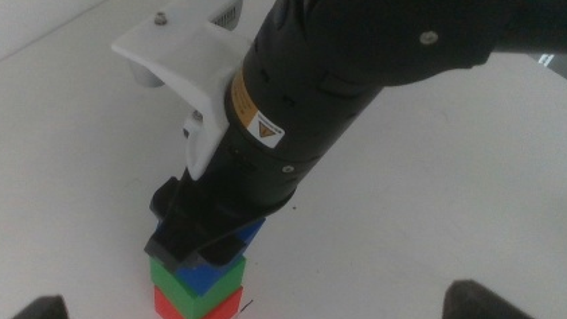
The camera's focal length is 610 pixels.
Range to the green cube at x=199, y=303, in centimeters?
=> It's 42.1 cm away.
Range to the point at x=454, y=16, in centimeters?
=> It's 20.2 cm away.
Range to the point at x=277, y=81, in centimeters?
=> It's 24.9 cm away.
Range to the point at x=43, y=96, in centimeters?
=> It's 64.4 cm away.
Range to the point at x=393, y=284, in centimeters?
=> It's 55.5 cm away.
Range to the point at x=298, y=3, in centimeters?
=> It's 22.8 cm away.
